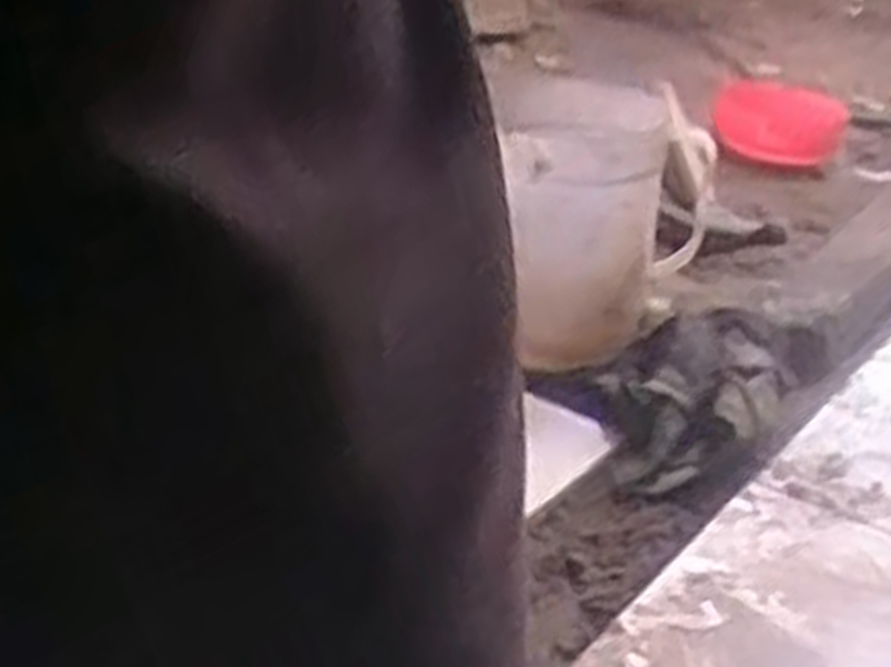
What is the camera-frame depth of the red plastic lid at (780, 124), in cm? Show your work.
Opposite edges: (710, 108), (845, 135)
Actual span parallel to the image plane ≈ 12.4 cm
Apparent span = sqrt((845 - 710)^2 + (135 - 108)^2) = 138 px
Focal length ≈ 1440 px
Distance from the camera = focal length * actual span / apparent span = 1440 * 12.4 / 138 = 129.4 cm
